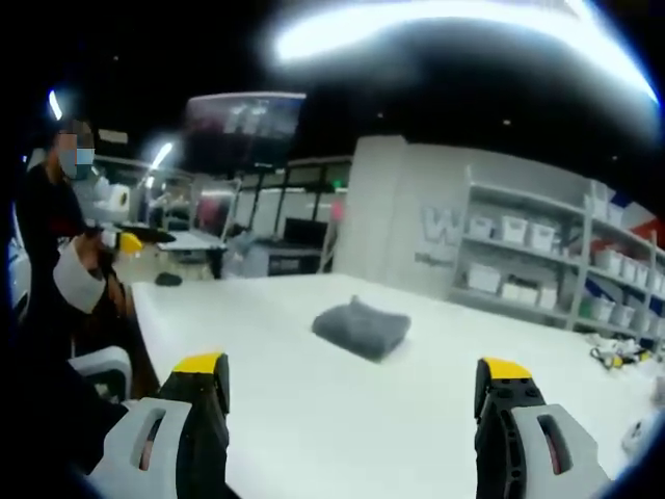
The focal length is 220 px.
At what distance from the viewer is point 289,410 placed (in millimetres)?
238

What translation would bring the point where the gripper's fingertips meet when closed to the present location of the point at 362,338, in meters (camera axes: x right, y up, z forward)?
(0.023, -0.110, 0.310)

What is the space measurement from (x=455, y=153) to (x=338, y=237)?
6.844 ft

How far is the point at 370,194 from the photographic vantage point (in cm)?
291.5

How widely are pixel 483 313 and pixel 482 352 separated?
0.576m

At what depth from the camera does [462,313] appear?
0.924 m

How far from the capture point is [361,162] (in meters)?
2.987

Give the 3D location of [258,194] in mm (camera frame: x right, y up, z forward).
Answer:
(-2098, 1540, 4843)

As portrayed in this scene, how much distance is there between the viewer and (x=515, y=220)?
64.96 inches

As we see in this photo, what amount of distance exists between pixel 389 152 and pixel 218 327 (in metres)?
3.046

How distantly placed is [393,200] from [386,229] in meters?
0.406

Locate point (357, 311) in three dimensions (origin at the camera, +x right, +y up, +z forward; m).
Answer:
(0.031, -0.133, 0.551)

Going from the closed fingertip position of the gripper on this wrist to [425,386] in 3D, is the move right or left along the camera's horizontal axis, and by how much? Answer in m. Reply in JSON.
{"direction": "right", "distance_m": 0.136}

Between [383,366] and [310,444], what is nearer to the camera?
[310,444]

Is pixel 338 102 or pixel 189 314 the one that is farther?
pixel 338 102

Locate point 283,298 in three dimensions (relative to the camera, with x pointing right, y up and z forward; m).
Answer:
(-0.207, -0.132, 0.702)

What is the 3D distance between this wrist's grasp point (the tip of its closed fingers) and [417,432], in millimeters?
220

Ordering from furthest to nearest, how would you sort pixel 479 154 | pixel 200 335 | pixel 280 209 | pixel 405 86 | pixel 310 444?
pixel 280 209
pixel 479 154
pixel 405 86
pixel 200 335
pixel 310 444

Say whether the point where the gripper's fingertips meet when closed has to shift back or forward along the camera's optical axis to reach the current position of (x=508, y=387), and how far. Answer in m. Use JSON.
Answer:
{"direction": "back", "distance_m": 0.064}

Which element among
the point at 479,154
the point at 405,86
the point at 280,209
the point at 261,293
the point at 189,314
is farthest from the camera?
the point at 280,209

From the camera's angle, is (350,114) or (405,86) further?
(350,114)

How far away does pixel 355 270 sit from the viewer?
3.003 metres

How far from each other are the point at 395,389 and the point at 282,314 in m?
0.364

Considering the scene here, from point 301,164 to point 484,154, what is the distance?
3.506 meters

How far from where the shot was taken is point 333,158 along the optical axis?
389.4cm

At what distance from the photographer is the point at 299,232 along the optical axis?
143.24 inches

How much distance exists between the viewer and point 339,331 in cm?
46.4
